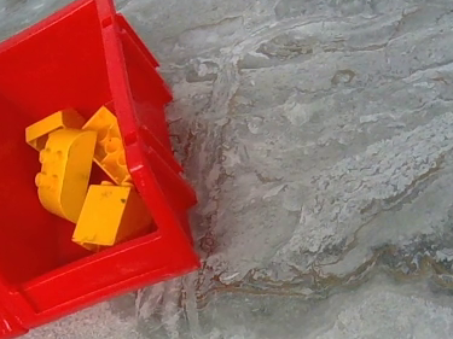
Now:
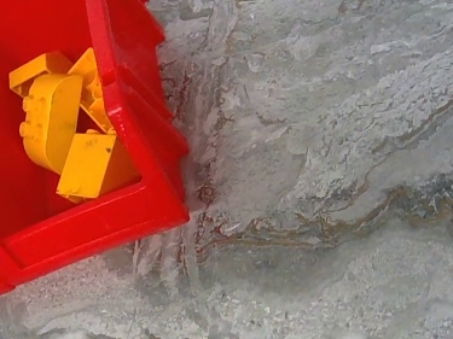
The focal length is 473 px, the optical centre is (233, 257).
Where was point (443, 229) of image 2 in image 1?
[425, 285]
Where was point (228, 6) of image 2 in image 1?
[231, 72]
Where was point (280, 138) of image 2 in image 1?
[277, 195]
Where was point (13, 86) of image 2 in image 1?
[29, 140]
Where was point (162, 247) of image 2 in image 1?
[164, 293]
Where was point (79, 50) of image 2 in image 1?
[92, 107]
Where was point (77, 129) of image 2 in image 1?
[91, 181]
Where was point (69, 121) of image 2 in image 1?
[83, 172]
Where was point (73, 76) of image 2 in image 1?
[88, 132]
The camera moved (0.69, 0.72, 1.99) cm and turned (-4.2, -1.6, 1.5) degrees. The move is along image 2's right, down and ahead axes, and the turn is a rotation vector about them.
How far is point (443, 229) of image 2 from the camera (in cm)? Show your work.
Match in image 1: (425, 285)
Lens distortion: small
With the camera's turn undone = (425, 285) rotated by (4.2, 1.6, -1.5) degrees = (441, 245)
Disparity in y = 245 - 229 = 16 px
Pixels from centre = 245 - 257 = -12 px
Depth = (focal length × move down - pixels from centre × move ahead) / disparity = (473 × 0.72 - (-12) × 1.99) / 16 = (340.56 - (-23.88)) / 16 = 364.44 / 16 = 22.8 cm
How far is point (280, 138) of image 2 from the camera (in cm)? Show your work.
Match in image 1: (277, 195)
Lens distortion: small
With the camera's turn undone = (277, 195) rotated by (4.2, 1.6, -1.5) degrees = (289, 158)
Disparity in y = 158 - 138 = 20 px
Pixels from centre = 158 - 257 = -99 px
Depth = (focal length × move down - pixels from centre × move ahead) / disparity = (473 × 0.72 - (-99) × 1.99) / 20 = (340.56 - (-197.01)) / 20 = 537.57 / 20 = 26.9 cm
